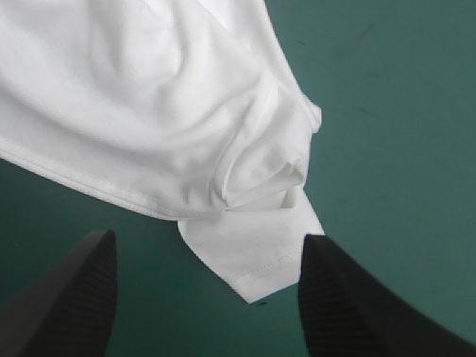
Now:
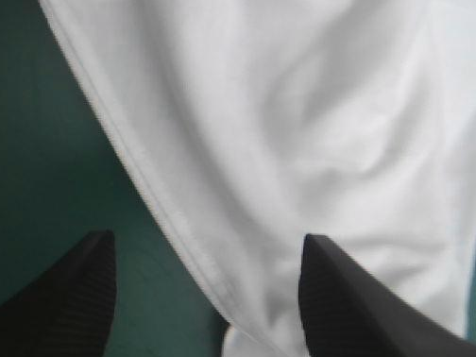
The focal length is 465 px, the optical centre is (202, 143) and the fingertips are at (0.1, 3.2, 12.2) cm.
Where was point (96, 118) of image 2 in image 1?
[11, 163]
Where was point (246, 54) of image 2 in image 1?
[59, 59]
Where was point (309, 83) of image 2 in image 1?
[104, 47]
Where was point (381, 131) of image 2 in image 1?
[170, 40]
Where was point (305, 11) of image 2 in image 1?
[69, 9]
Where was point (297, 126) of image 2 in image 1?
[116, 76]
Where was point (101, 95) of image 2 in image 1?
[4, 148]
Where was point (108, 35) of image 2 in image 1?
out of view
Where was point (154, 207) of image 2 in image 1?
[83, 188]
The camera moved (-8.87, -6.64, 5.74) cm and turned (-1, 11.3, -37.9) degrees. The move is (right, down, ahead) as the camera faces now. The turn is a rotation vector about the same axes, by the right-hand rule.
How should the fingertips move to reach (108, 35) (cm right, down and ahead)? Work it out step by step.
In image 1: out of view, so can't triangulate
Depth by eye ≈ 17.1 cm
Right of the camera = (x − centre x) × depth / focal length = (108 − 202) × 17.1 / 465 = -3.5 cm
Down from the camera = (y − centre y) × depth / focal length = (35 − 143) × 17.1 / 465 = -4.0 cm
Offset = (right, down, depth) − fingertips = (-3.5, -4.0, 17.1) − (0.1, 3.2, 12.2) = (-3.6, -7.2, 4.9) cm
If I closed now, would that point be between the fingertips? no
